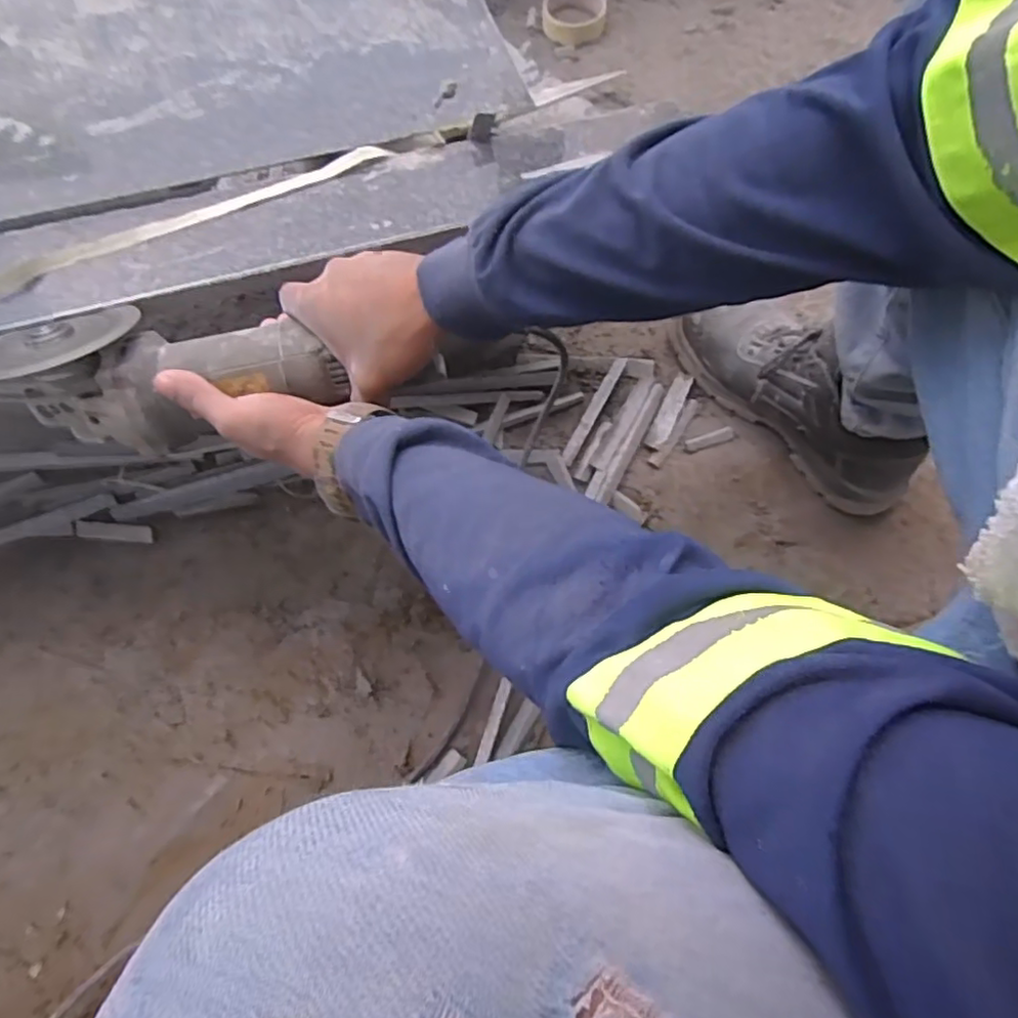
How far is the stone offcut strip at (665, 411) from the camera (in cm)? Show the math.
Opposite edges: (686, 374), (651, 449)
Actual size ≈ 8.5 cm
Size in the image = √((686 - 651)² + (449 - 374)²) = 83 px
Focal length ≈ 640 px
Distance from the camera = focal length × actual size / size in the image = 640 × 8.5 / 83 = 65.5 cm
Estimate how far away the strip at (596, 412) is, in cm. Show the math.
Opposite edges: (622, 357), (565, 463)
Actual size ≈ 12.4 cm
Size in the image = √((622 - 565)² + (463 - 357)²) = 120 px
Distance from the camera = focal length × actual size / size in the image = 640 × 12.4 / 120 = 66.1 cm
